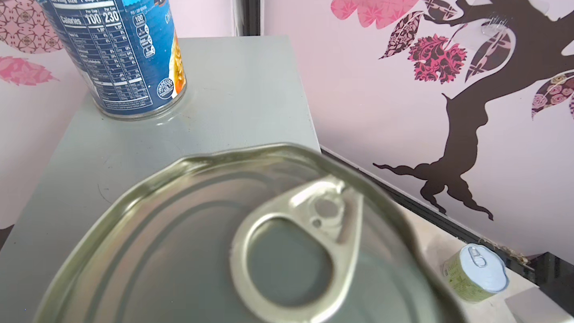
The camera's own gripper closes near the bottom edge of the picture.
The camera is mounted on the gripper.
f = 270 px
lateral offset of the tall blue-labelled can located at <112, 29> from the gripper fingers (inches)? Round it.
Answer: Left by 4 inches
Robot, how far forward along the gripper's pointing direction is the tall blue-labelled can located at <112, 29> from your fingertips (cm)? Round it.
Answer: 13 centimetres
